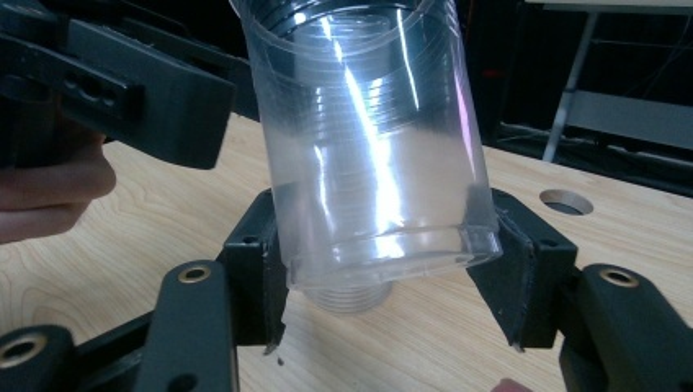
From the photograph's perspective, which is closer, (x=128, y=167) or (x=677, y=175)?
(x=128, y=167)

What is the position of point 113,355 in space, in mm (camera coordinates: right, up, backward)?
(-39, -27, -59)

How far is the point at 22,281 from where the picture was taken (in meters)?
0.279

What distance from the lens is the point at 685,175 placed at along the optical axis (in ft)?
5.129

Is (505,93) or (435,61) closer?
(435,61)

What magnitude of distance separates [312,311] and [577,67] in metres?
1.551

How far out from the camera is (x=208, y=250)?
0.309 meters

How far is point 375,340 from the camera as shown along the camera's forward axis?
231 millimetres

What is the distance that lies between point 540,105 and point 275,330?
2133 millimetres

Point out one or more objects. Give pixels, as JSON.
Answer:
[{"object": "single clear plastic cup", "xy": [371, 155]}]

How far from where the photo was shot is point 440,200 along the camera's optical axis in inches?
2.58

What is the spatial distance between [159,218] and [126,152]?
7.45 inches

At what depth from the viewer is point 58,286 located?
0.896 feet

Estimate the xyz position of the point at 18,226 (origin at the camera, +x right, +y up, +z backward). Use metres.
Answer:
(-0.123, -0.012, -0.133)

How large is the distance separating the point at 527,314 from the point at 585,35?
63.84 inches

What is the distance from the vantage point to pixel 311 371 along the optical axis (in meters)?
0.214

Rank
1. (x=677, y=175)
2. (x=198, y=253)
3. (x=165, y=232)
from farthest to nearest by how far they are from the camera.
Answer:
(x=677, y=175)
(x=165, y=232)
(x=198, y=253)

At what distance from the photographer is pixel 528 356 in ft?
0.725
